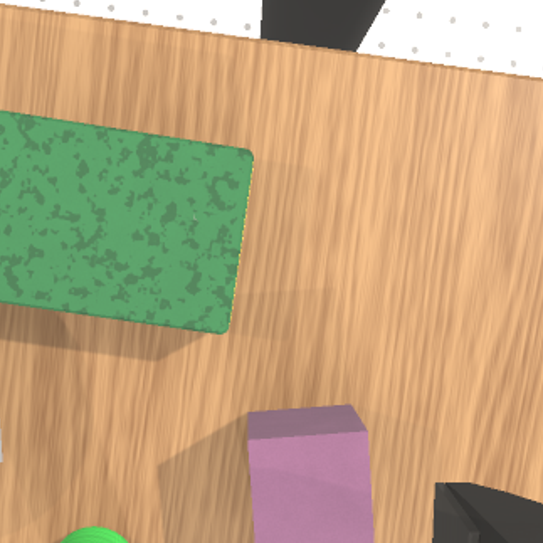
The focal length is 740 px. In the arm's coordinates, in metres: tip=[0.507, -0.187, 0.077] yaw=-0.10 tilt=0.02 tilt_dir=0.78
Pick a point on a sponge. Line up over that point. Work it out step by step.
Sponge: at (96, 221)
Where the gripper would land: (226, 396)
Gap right in the image ≈ -0.044 m
Gap up in the image ≈ 0.067 m
Image right, in the arm's axes = (cos(yaw), sin(yaw)) = (cos(-0.10), sin(-0.10)) = (0.995, -0.100)
Image up, in the arm's axes = (-sin(yaw), cos(yaw)) = (0.100, 0.995)
Move = gap right × image right + gap up × image up = -0.044 × (0.995, -0.100) + 0.067 × (0.100, 0.995) = (-0.037, 0.071) m
Target = tip + move = (0.507, -0.187) + (-0.037, 0.071) = (0.470, -0.116) m
Distance to move = √((-0.037)² + 0.071²) = 0.080 m
Lined up already (within 0.02 m)? 0.080 ≥ 0.02, so no
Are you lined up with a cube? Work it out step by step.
Cube: at (310, 479)
Where the gripper would land: (226, 396)
Gap right in the image ≈ 0.030 m
Gap up in the image ≈ -0.019 m
Image right, in the arm's axes = (cos(yaw), sin(yaw)) = (cos(-0.10), sin(-0.10)) = (0.995, -0.100)
Image up, in the arm's axes = (-sin(yaw), cos(yaw)) = (0.100, 0.995)
Move = gap right × image right + gap up × image up = 0.030 × (0.995, -0.100) + (-0.019) × (0.100, 0.995) = (0.028, -0.022) m
Target = tip + move = (0.507, -0.187) + (0.028, -0.022) = (0.535, -0.209) m
Distance to move = √(0.028² + (-0.022)²) = 0.036 m
Lined up (within 0.02 m)? 0.036 ≥ 0.02, so no
